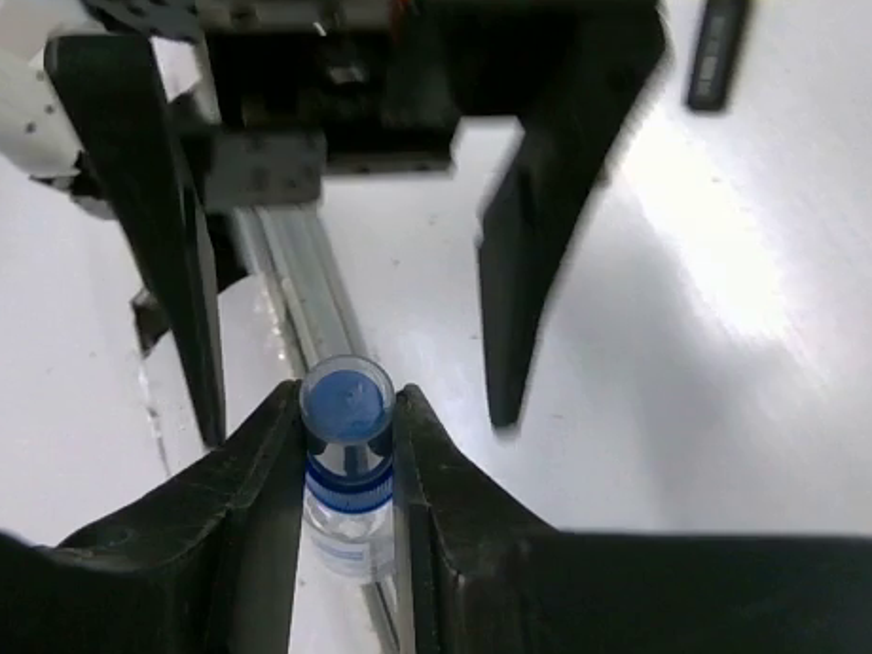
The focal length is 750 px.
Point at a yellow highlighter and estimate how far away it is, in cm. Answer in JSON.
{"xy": [726, 23], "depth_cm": 43.3}
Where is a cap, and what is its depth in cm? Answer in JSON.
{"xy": [347, 408], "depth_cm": 12.9}
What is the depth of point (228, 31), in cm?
16.6
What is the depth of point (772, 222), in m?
0.414
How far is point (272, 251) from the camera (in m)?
0.597
